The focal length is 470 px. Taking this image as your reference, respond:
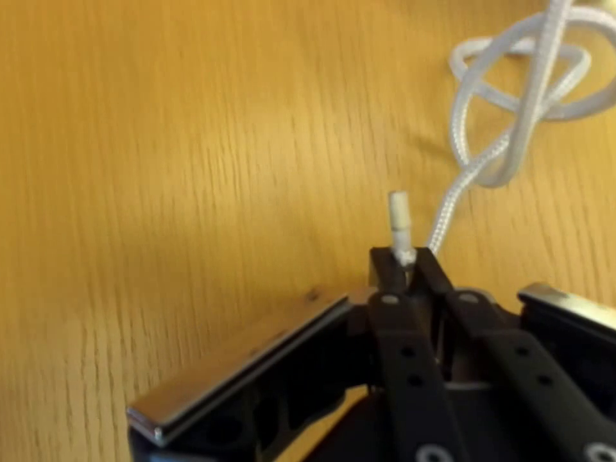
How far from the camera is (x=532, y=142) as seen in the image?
0.734 feet

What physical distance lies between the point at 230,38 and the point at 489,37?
12.7 centimetres

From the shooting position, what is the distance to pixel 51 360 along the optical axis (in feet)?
0.781

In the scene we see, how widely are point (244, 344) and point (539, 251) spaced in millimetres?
169

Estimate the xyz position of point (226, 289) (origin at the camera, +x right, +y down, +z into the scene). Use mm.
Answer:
(-40, 29, 233)

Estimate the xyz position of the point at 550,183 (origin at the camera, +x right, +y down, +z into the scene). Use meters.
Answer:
(0.116, -0.023, 0.221)

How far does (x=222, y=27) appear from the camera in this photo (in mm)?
236

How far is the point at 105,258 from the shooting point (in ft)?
0.778

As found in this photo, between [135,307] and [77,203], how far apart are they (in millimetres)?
59

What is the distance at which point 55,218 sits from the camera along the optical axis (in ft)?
0.781

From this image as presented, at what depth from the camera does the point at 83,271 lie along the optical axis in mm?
238

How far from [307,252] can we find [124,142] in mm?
106

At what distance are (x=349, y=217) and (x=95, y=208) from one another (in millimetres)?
126

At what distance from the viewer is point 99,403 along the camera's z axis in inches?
9.28

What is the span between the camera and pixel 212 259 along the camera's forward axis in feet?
0.769

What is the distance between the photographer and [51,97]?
238mm

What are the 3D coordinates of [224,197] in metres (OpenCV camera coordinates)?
(-0.041, -0.017, 0.235)

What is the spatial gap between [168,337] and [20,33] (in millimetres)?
168
